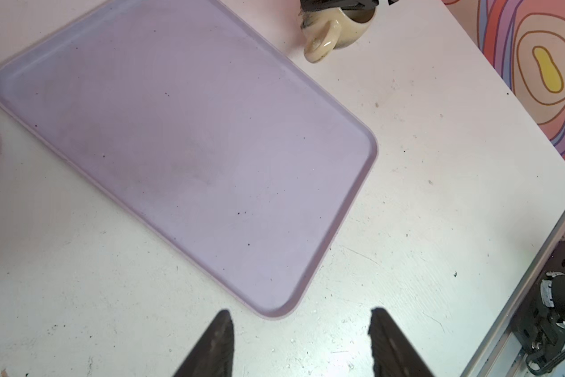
(1) Which way should I jog the tool to line it up with the mug seen at (333, 26), left or right?
Solution: right
(2) Depth of the mug seen at (333, 26) from the viewer?
Solution: roughly 365 millimetres
(3) How much approach distance remains between the fingertips and the lilac tray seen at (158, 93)?
Solution: roughly 291 millimetres
